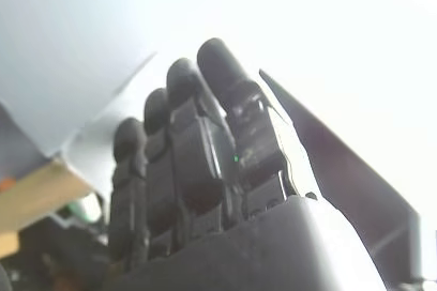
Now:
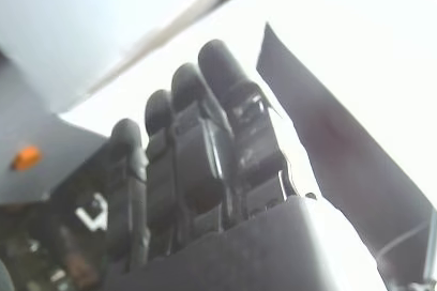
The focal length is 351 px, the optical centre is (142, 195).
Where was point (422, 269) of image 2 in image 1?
[408, 269]
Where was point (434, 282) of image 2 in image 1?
[421, 281]
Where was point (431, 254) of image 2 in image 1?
[415, 254]
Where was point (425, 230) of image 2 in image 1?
[406, 232]
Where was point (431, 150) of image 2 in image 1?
[403, 155]
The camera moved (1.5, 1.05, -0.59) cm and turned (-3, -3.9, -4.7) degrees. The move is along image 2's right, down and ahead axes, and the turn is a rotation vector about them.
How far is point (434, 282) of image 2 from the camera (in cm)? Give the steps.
In image 1: (421, 281)
Lens distortion: small
With the camera's turn undone = (421, 281) rotated by (3, 3.9, 4.7) degrees = (450, 291)
Disparity in x = 450 - 434 = 16 px
Pixels from centre = 450 - 142 = 308 px
Depth = (focal length · move right - pixels from centre · move ahead) / disparity = (351 · 1.5 - 308 · (-0.59)) / 16 = (526.5 - (-181.72)) / 16 = 708.22 / 16 = 44.3 cm
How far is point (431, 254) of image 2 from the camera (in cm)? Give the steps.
In image 1: (415, 254)
Lens distortion: small
With the camera's turn undone = (415, 254) rotated by (3, 3.9, 4.7) degrees = (447, 262)
Disparity in x = 447 - 431 = 16 px
Pixels from centre = 447 - 142 = 305 px
Depth = (focal length · move right - pixels from centre · move ahead) / disparity = (351 · 1.5 - 305 · (-0.59)) / 16 = (526.5 - (-179.95)) / 16 = 706.45 / 16 = 44.2 cm
